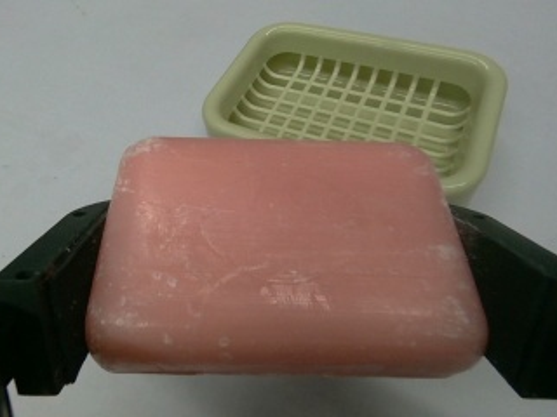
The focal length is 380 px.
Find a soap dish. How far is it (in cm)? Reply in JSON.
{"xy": [359, 96], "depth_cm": 18.7}
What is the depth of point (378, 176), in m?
0.081
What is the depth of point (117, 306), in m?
0.066
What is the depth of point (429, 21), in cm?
23.4
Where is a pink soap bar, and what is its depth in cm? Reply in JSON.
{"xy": [282, 256], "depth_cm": 7.1}
